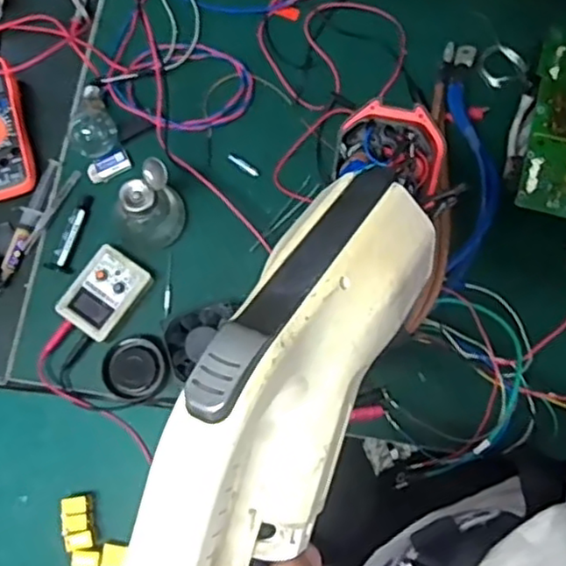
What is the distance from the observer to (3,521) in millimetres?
725

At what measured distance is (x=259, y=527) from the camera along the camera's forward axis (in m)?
0.32

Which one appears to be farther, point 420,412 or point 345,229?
point 420,412

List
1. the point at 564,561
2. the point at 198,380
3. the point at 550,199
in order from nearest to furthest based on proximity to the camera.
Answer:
the point at 198,380 < the point at 564,561 < the point at 550,199

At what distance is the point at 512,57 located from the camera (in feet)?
2.75

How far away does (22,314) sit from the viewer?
0.77 meters

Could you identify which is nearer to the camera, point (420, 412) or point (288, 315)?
point (288, 315)

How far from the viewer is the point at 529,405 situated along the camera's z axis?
0.72m

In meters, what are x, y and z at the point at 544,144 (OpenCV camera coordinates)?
(0.273, -0.146, 0.697)

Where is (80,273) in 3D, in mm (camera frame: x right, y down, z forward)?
(-234, -11, 759)

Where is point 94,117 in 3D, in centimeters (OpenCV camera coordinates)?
(-23.4, -20.5, 80.6)

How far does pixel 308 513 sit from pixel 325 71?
0.64 meters

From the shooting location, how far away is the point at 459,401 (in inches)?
29.43

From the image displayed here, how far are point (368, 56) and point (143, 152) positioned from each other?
1.033ft

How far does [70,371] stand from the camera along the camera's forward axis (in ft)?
2.46

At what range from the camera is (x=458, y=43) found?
33.25 inches

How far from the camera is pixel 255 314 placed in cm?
28.0

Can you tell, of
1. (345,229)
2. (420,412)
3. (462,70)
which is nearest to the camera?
(345,229)

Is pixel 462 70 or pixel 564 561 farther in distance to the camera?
pixel 462 70

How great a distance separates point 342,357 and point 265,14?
66.8 cm

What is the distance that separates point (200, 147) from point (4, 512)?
1.539 ft

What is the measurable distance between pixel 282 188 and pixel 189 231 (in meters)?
0.12

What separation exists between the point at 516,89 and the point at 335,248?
63.9cm
